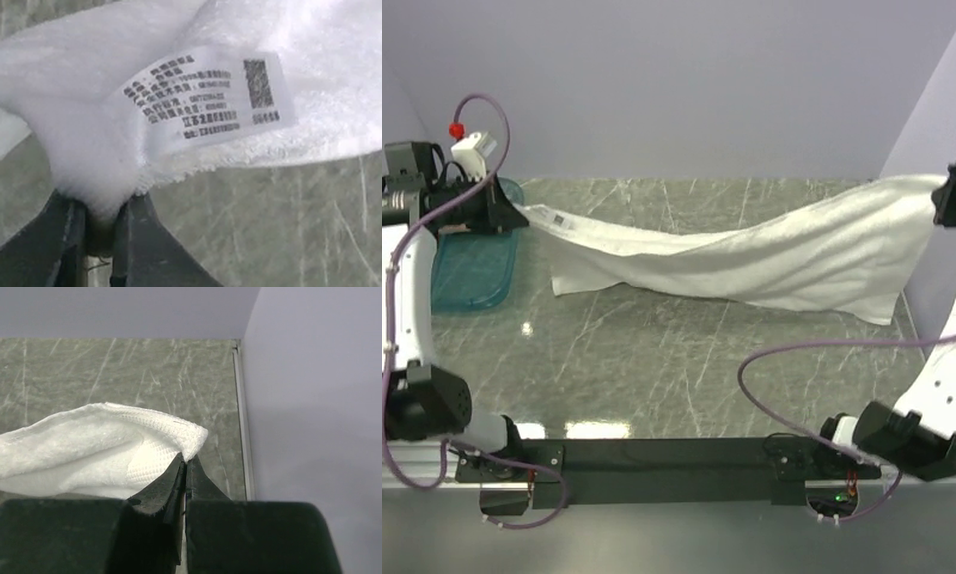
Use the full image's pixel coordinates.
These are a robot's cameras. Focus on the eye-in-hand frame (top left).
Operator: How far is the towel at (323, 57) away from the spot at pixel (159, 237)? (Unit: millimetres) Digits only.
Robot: 111
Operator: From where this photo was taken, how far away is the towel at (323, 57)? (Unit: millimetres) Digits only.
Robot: 189
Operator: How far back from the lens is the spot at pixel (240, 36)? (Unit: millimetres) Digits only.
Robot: 178
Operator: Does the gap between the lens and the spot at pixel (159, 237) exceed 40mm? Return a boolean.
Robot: true
